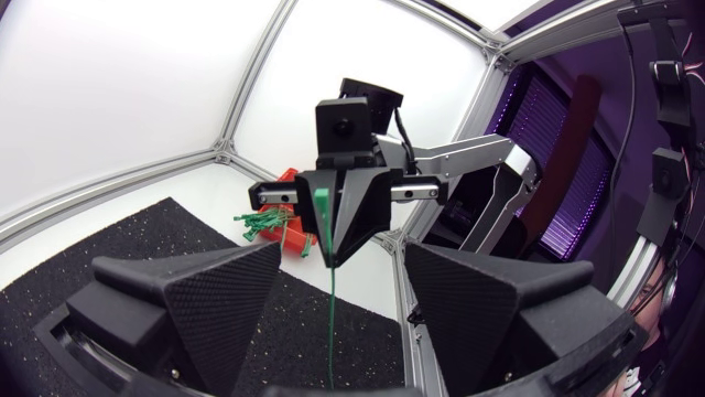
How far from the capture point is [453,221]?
5.412 ft

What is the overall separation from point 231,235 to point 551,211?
251.7cm

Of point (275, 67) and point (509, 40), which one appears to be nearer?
point (509, 40)

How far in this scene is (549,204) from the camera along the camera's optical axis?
68.83 inches

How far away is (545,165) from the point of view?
1.844 m

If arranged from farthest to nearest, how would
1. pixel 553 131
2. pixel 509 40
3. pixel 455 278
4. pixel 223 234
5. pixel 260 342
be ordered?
1. pixel 553 131
2. pixel 509 40
3. pixel 223 234
4. pixel 260 342
5. pixel 455 278

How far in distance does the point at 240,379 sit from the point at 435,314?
1.002 feet

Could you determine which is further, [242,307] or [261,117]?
[261,117]

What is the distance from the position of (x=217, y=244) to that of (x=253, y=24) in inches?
25.34

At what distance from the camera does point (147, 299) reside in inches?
1.34

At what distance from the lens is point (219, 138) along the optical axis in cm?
79.5

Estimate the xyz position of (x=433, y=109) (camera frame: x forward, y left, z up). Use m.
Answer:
(0.731, -0.288, 0.222)

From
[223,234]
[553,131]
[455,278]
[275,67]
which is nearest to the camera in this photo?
[455,278]

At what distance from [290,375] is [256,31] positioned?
0.875 m

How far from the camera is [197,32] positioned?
44.8cm

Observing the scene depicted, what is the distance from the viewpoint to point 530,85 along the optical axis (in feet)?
6.653

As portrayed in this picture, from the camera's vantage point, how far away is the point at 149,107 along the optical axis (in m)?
0.430

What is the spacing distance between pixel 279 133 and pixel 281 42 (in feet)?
1.042

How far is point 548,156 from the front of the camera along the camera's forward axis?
7.102 ft

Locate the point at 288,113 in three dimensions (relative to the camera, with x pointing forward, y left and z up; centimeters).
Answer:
(78.9, 17.8, 22.1)

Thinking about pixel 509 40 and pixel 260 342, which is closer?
pixel 260 342

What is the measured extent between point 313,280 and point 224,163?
1.766ft

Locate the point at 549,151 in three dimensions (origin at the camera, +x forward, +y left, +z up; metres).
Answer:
(2.154, -2.402, 0.331)
